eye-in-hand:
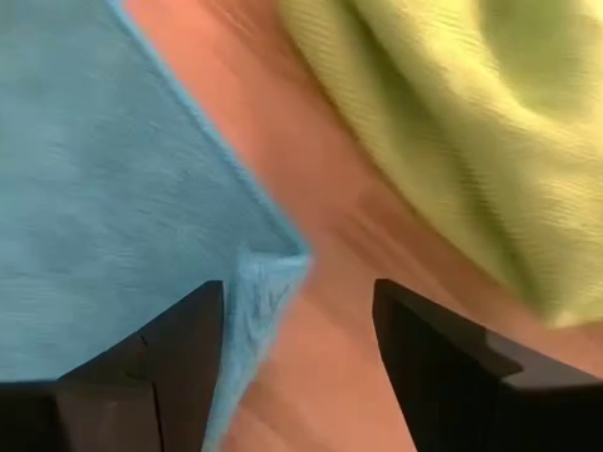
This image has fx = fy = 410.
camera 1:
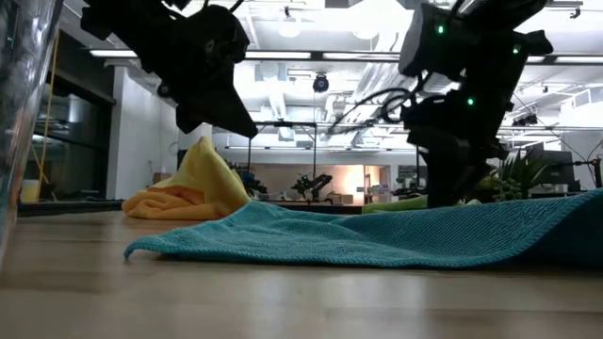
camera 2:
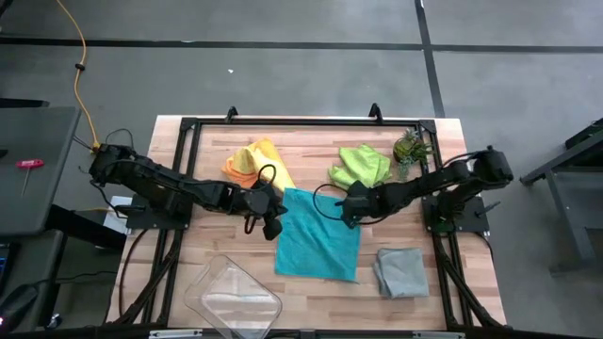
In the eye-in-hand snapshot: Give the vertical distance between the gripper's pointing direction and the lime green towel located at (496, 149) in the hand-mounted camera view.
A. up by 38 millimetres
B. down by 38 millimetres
A. up by 38 millimetres
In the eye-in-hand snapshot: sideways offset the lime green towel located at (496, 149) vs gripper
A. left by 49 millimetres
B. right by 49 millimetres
B. right by 49 millimetres
